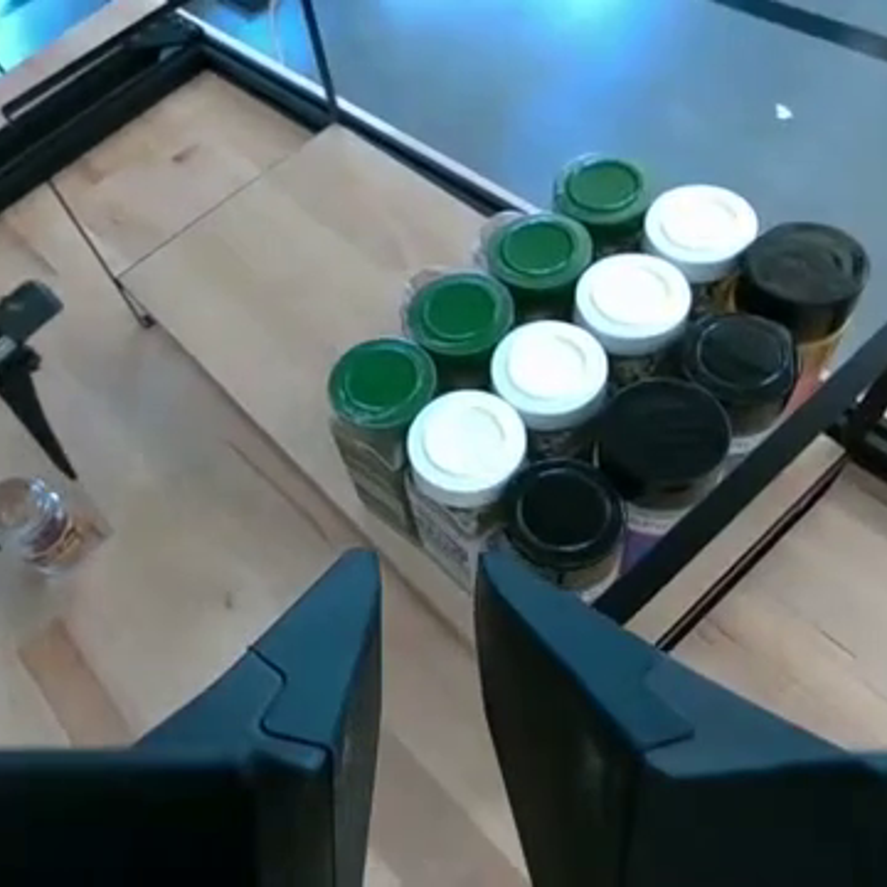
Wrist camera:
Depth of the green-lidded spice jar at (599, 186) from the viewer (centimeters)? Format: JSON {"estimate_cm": 35.5}
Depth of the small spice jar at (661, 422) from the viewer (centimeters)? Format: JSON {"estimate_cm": 28.6}
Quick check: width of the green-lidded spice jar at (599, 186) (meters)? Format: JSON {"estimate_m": 0.040}
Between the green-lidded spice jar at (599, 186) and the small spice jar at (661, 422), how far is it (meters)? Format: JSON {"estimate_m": 0.128}
